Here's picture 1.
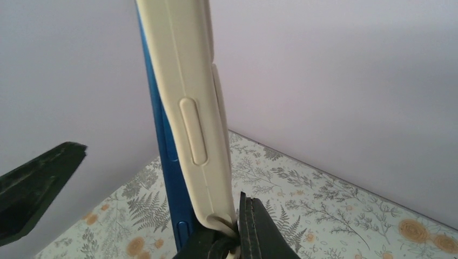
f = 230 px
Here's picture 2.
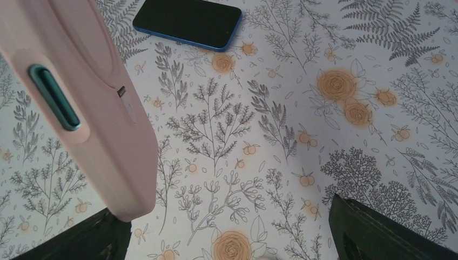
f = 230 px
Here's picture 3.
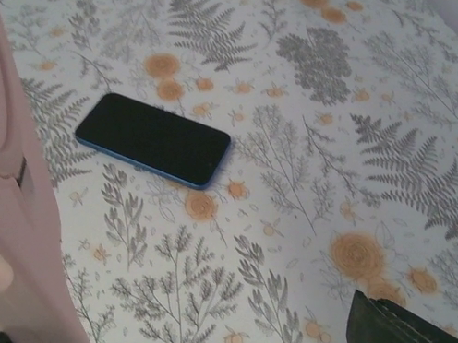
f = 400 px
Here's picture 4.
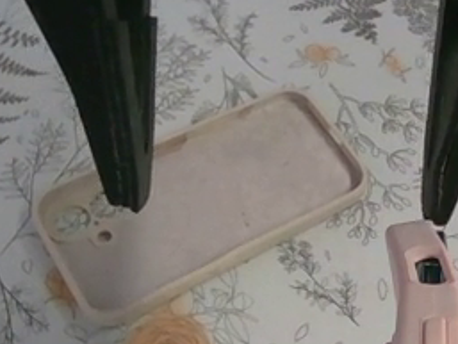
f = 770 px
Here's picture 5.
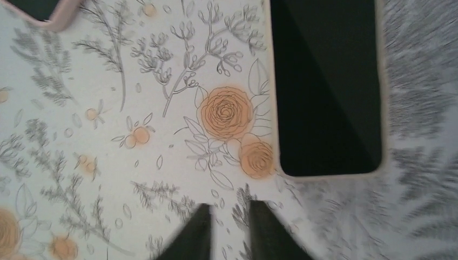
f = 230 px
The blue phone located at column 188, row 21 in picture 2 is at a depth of 31.6 centimeters.
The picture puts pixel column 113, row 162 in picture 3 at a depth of 37.6 centimeters.
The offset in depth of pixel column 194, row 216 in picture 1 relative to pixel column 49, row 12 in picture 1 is -41.6 centimeters.
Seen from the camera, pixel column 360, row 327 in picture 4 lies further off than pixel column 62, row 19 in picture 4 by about 18.3 centimeters.
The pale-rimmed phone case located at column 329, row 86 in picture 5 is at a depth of 15.7 centimeters.
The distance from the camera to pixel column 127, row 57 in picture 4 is 18.7 centimeters.
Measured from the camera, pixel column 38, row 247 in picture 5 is 17.9 centimeters away.
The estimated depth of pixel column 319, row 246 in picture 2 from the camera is 22.7 centimeters.
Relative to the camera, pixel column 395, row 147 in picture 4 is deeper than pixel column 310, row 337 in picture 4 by 5.8 centimeters.
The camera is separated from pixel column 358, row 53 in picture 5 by 15.9 centimeters.
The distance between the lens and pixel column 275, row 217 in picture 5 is 16.9 centimeters.
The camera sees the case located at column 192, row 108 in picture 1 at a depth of 5.2 centimeters.
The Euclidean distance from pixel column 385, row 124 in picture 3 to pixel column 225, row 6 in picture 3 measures 25.1 centimeters.
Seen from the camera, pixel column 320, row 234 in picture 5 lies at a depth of 16.7 centimeters.
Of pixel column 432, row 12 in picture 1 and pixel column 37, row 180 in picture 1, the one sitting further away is pixel column 432, row 12 in picture 1.
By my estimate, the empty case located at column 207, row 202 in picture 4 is 39.2 centimeters from the camera.
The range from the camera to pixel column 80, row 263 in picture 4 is 37.6 centimeters.
